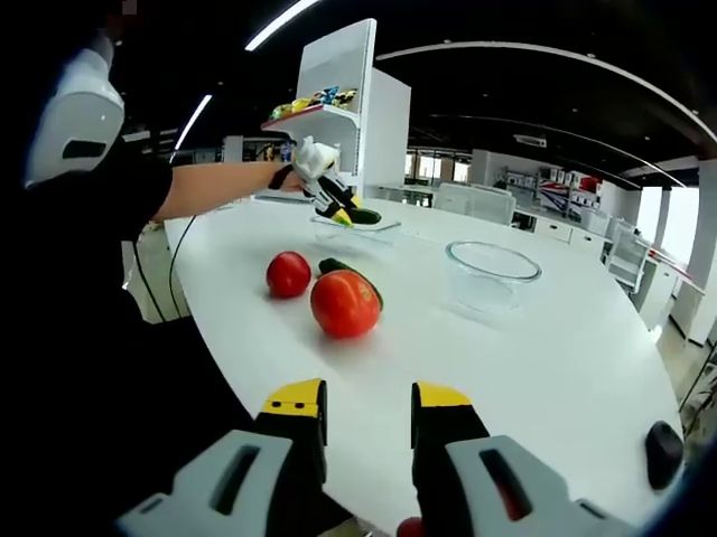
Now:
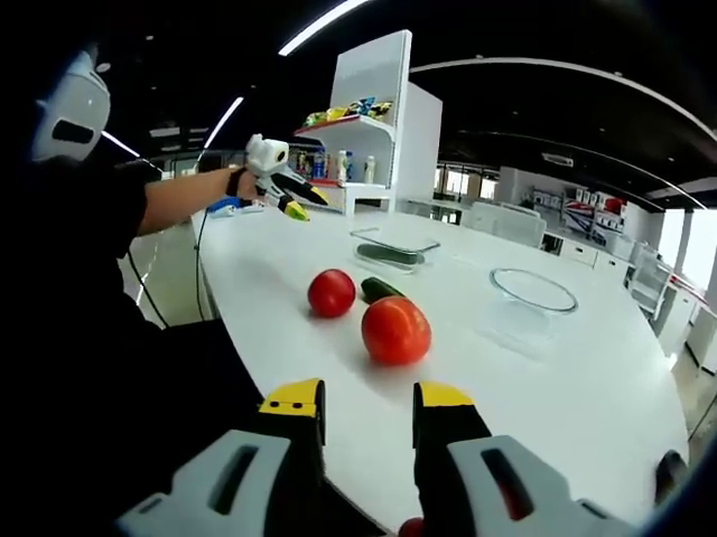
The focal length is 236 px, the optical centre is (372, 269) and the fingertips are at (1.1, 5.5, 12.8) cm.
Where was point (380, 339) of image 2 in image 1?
[326, 311]
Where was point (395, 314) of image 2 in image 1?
[340, 286]
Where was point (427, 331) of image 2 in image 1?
[374, 302]
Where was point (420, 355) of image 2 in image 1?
[369, 325]
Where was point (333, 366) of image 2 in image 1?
[288, 343]
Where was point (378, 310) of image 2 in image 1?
[324, 283]
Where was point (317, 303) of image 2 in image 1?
[275, 285]
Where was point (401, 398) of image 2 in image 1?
[354, 373]
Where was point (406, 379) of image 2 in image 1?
[357, 352]
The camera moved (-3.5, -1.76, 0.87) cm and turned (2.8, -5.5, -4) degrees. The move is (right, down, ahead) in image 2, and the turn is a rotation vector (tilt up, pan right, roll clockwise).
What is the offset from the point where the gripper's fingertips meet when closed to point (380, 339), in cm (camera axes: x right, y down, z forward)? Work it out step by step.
Match in image 1: (326, 311)
Lens distortion: small
Corrected for the turn = (326, 311) rotated by (-2.8, 5.5, 4) degrees = (346, 320)
Parallax in x = 346 - 380 = -34 px
Pixels from centre = 346 - 372 = -26 px
Depth = (focal length * move right - pixels from centre * move ahead) / parallax = (236 * (-3.5) - (-26) * 0.87) / (-34) = (-826 - (-22.62)) / (-34) = -803.38 / (-34) = 23.6 cm
Right of the camera ≈ 0.8 cm
Down from the camera ≈ 7.3 cm
Offset = (right, down, depth) - fingertips = (0.8, 7.3, 23.6) - (1.1, 5.5, 12.8) = (-0.3, 1.8, 10.8) cm
Between the fingers? no
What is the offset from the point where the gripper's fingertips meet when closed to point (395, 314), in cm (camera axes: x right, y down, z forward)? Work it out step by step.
Match in image 1: (340, 286)
Lens distortion: small
Corrected for the turn = (340, 286) rotated by (-2.8, 5.5, 4) degrees = (361, 296)
Parallax in x = 361 - 395 = -34 px
Pixels from centre = 361 - 372 = -11 px
Depth = (focal length * move right - pixels from centre * move ahead) / parallax = (236 * (-3.5) - (-11) * 0.87) / (-34) = (-826 - (-9.57)) / (-34) = -816.43 / (-34) = 24.0 cm
Right of the camera = (x - centre x) * depth / focal length = (395 - 372) * 24.0 / 236 = 2.3 cm
Down from the camera = (y - centre y) * depth / focal length = (314 - 269) * 24.0 / 236 = 4.6 cm
Offset = (right, down, depth) - fingertips = (2.3, 4.6, 24.0) - (1.1, 5.5, 12.8) = (1.2, -0.9, 11.2) cm
Between the fingers? no
